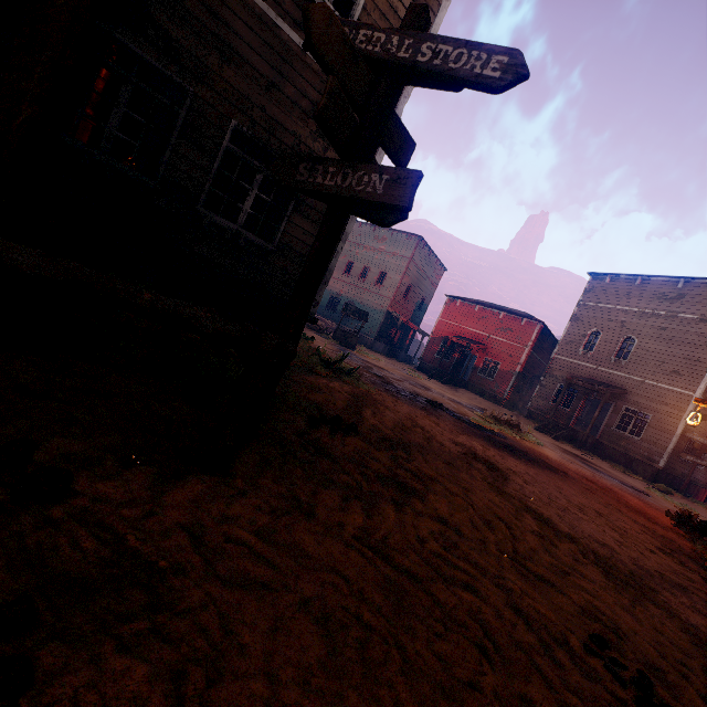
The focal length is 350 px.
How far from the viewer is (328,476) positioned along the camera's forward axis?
9.23 ft

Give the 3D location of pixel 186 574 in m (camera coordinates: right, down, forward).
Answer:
(-0.66, 0.87, 1.39)

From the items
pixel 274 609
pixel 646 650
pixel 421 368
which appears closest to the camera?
pixel 274 609

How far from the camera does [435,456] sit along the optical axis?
4.85m

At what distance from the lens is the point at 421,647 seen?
1550mm

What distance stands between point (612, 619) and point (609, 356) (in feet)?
77.4

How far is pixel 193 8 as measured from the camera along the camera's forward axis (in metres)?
4.89

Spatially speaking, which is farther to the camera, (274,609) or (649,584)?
(649,584)

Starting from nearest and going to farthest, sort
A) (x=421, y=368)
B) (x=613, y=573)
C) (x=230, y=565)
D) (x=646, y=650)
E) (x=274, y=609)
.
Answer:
(x=274, y=609) → (x=230, y=565) → (x=646, y=650) → (x=613, y=573) → (x=421, y=368)

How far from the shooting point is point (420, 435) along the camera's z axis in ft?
18.9

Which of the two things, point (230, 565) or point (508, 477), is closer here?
point (230, 565)

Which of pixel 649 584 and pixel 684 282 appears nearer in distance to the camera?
pixel 649 584

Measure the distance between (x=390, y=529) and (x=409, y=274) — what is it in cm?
3205

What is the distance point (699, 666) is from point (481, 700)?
2275mm

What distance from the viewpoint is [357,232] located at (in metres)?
35.5

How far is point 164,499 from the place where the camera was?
1738mm

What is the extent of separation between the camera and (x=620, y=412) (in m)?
20.1

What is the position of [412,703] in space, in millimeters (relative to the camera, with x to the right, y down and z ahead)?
(212, 1252, 1266)

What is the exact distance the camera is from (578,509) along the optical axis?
5.56 m

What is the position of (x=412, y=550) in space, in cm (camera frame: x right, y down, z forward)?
(38, 128, 230)

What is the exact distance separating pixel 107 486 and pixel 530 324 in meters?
28.6

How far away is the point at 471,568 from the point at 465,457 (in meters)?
3.33

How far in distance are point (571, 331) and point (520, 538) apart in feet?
81.7
